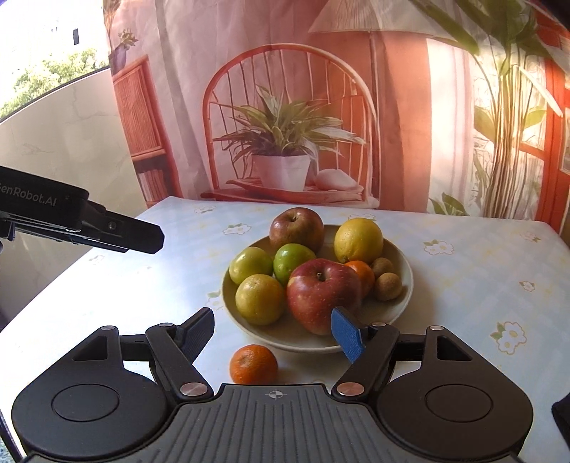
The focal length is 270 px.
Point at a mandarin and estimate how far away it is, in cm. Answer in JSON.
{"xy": [253, 363], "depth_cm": 17.8}
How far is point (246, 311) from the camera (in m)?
0.23
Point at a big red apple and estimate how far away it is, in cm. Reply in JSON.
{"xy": [322, 294], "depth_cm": 19.3}
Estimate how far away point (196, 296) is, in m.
0.30
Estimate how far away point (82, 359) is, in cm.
6.1
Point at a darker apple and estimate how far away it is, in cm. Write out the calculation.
Pixel: (296, 228)
Edge pixels: (270, 226), (323, 231)
Size in pixels = sqrt((323 - 270)^2 + (231 - 226)^2) = 53 px
Real size: about 6.1 cm
Depth = focal length * real size / size in pixels = 270 * 6.1 / 53 = 31.1 cm
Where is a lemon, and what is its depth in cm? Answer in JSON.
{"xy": [358, 240], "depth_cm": 25.9}
